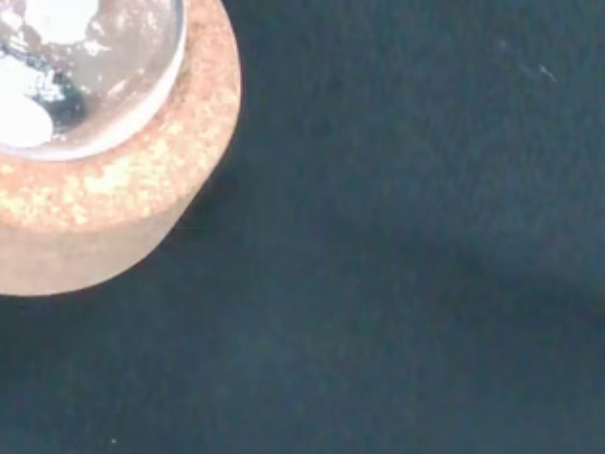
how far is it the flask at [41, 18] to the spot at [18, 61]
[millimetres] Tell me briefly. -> It comes to 8 mm.
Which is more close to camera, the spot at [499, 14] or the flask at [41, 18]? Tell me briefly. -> That's the flask at [41, 18].
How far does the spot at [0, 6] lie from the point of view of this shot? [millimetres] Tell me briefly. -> 200 mm, roughly.
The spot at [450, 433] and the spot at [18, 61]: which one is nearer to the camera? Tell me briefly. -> It looks like the spot at [18, 61] is nearer.
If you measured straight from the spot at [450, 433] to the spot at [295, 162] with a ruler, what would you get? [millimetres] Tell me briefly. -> Looks like 69 mm.
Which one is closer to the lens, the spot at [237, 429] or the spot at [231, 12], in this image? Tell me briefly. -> The nearer one is the spot at [237, 429].
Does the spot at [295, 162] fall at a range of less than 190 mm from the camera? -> no
